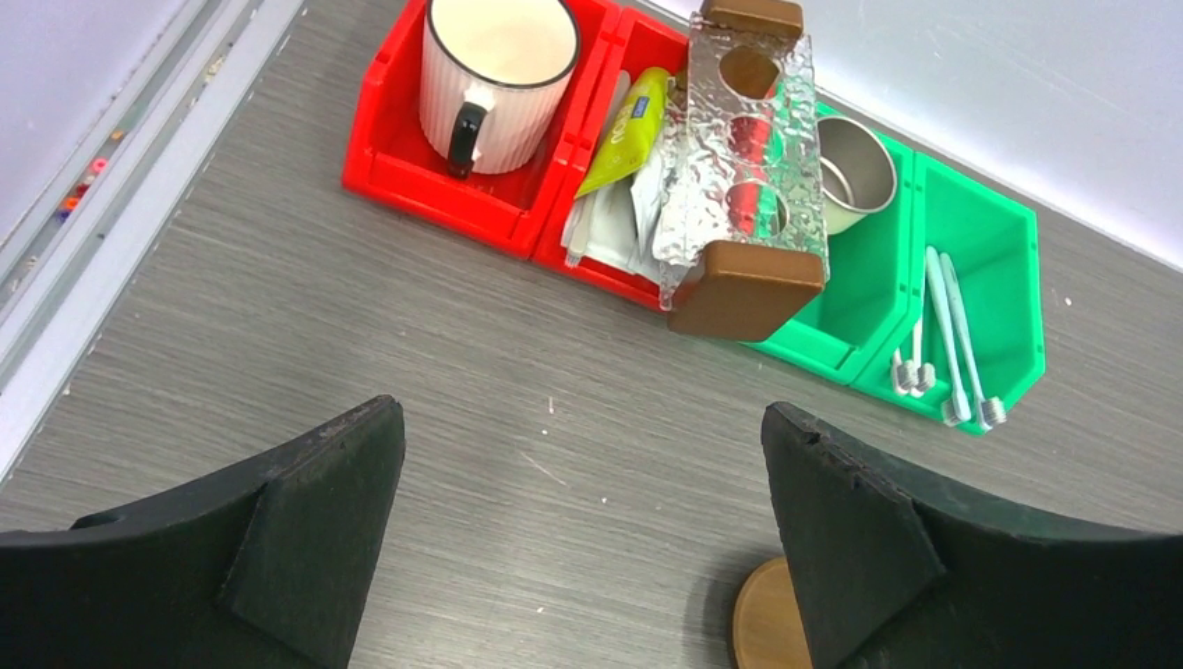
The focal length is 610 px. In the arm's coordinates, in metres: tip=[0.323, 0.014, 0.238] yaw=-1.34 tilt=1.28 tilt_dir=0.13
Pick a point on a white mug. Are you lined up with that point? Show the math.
White mug: at (498, 42)
Where the gripper would land if lowered vertically: (462, 509)
Error right in the picture ≈ -0.011 m, ignoring height (the point only appears right of the landing spot because of the viewpoint)
Error up in the picture ≈ 0.276 m
Picture right, in the arm's axes = (cos(yaw), sin(yaw)) = (cos(-1.34), sin(-1.34)) = (0.229, -0.973)
Picture up, in the arm's axes = (-sin(yaw), cos(yaw)) = (0.973, 0.229)
Move = error right × picture right + error up × picture up = -0.011 × (0.229, -0.973) + 0.276 × (0.973, 0.229) = (0.266, 0.074) m
New position = tip + move = (0.323, 0.014) + (0.266, 0.074) = (0.589, 0.088) m
Distance to move = √(0.266² + 0.074²) = 0.276 m
Lined up (within 0.02 m)? 0.276 ≥ 0.02, so no
